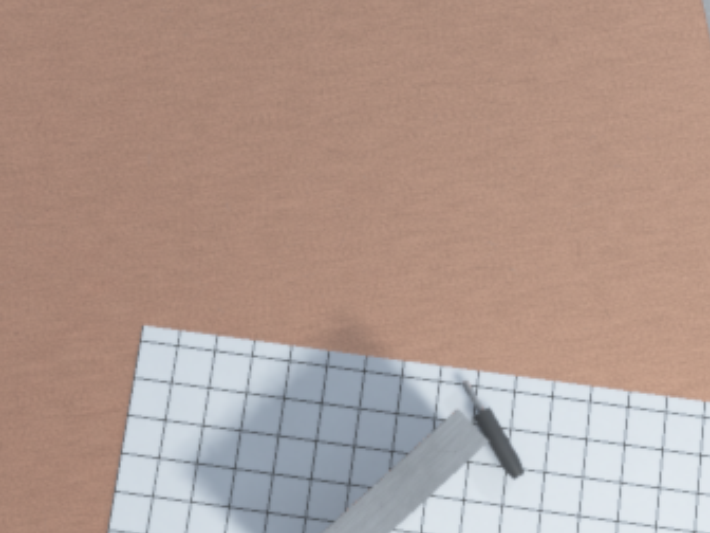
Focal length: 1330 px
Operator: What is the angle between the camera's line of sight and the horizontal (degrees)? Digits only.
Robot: 76
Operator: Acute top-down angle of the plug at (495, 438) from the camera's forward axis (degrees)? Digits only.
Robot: 32
